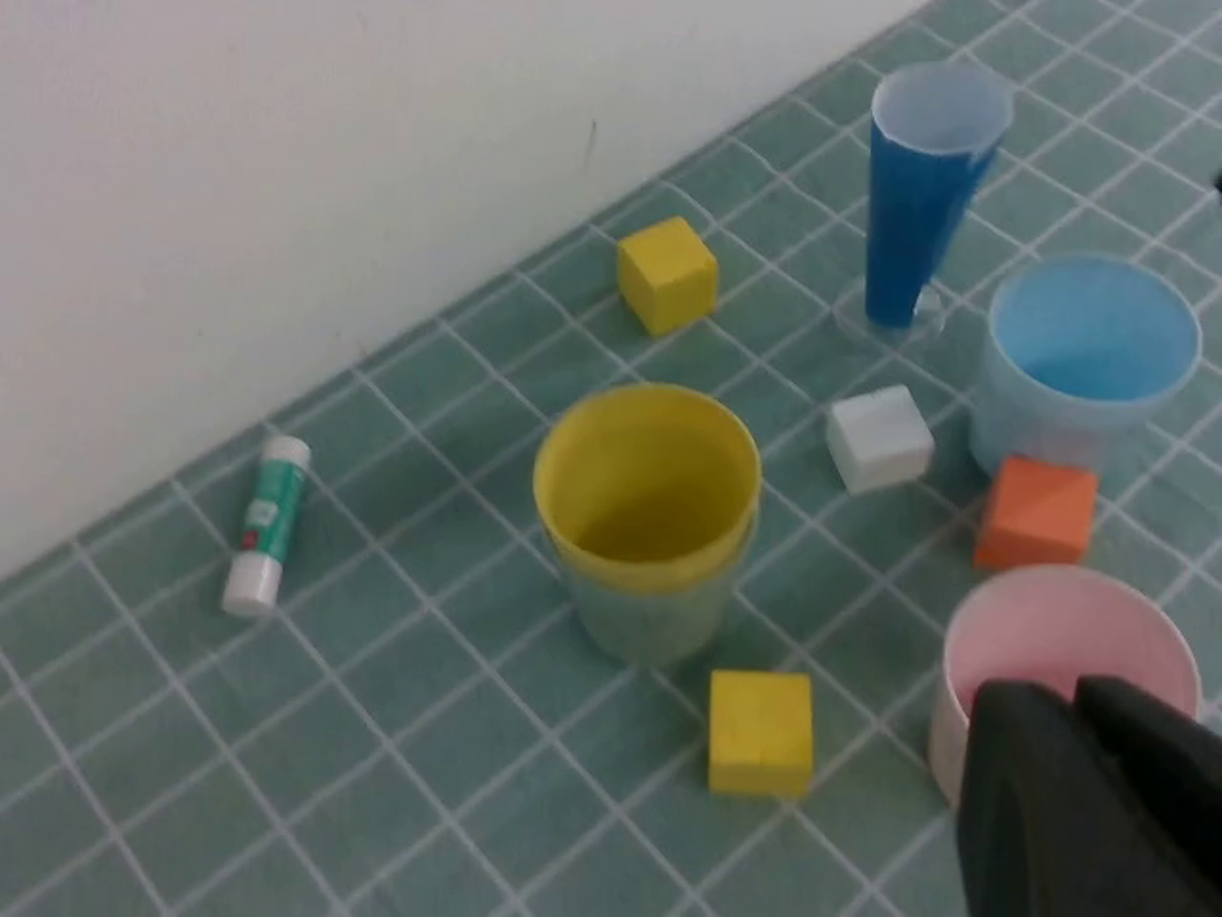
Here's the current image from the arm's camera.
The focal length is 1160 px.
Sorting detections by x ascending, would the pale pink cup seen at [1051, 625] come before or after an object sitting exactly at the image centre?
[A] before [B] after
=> [B] after
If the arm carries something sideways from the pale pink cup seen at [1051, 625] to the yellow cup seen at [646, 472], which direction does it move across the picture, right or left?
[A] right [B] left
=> [B] left
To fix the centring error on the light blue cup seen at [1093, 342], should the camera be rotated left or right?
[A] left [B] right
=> [B] right
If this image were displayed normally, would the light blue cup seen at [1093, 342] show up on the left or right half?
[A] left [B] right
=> [B] right
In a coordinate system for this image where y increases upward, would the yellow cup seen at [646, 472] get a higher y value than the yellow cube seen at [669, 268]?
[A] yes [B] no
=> [B] no
